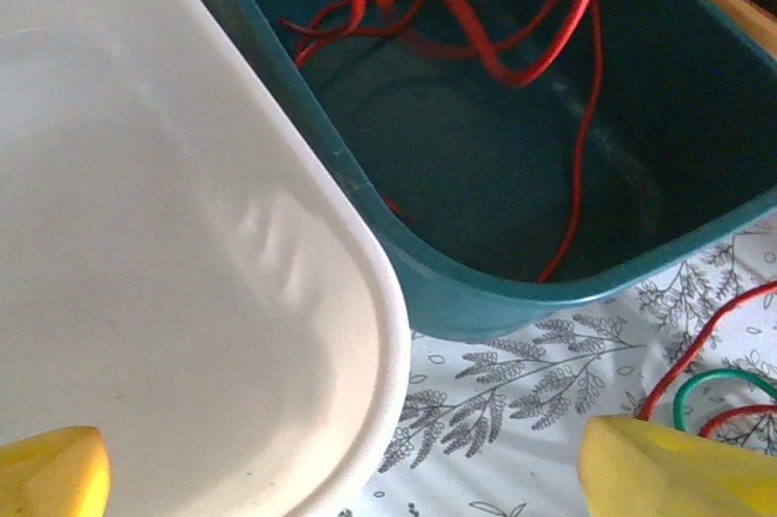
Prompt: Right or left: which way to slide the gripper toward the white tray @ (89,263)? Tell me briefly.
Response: Left!

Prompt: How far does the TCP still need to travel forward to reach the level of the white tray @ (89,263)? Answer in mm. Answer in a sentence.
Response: That'd be 100 mm.

